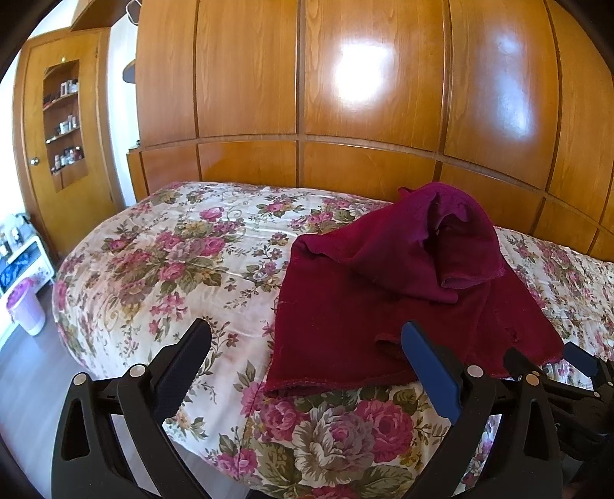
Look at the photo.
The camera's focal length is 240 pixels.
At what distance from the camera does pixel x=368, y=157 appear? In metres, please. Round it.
approximately 0.57 m
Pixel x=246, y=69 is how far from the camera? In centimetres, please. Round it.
approximately 51 cm
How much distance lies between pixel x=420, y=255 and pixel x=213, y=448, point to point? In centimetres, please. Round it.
approximately 31 cm
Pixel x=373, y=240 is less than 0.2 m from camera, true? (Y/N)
N
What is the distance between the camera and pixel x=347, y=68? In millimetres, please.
approximately 452 mm
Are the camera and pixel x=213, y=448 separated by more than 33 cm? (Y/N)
N
